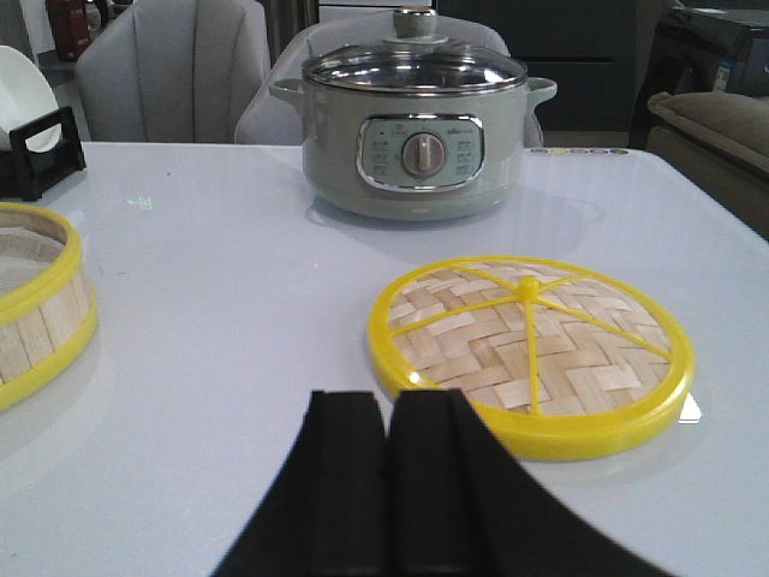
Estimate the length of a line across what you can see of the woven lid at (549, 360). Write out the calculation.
Physical size ~ 21.1 cm
Opposite edges: (381, 296), (679, 411)
Apparent size = sqrt((679 - 381)**2 + (411 - 296)**2) = 319 px
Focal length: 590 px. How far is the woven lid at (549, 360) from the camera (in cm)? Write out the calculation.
Depth = focal length * physical size / apparent size = 590 * 21.1 / 319 = 39.0 cm
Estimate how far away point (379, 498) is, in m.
0.09
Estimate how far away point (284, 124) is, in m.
0.95
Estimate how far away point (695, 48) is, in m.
1.84
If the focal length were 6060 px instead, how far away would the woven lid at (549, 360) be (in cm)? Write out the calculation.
Depth = focal length * physical size / apparent size = 6060 * 21.1 / 319 = 400.8 cm
